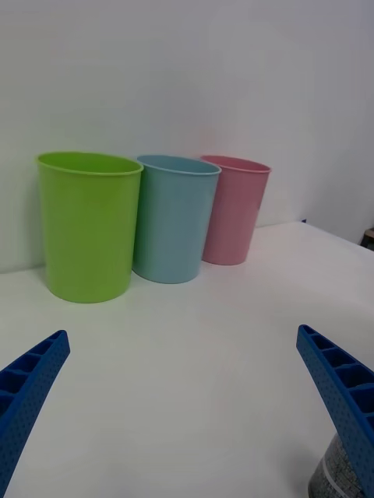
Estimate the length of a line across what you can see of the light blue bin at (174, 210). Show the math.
True size ~ 26.8 cm
Edge pixels: (174, 282), (179, 157)
Apparent size = sqrt((179 - 174)**2 + (282 - 157)**2) = 125 px
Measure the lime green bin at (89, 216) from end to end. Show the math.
True size ~ 26.5 cm
Edge pixels: (90, 153), (90, 302)
Apparent size = 302 - 153 = 149 px
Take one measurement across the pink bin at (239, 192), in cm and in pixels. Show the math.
True size ~ 26.4 cm
Edge pixels: (236, 158), (236, 264)
Apparent size = 264 - 158 = 106 px
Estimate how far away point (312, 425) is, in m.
0.365
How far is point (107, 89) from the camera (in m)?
0.536
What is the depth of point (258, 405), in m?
0.381
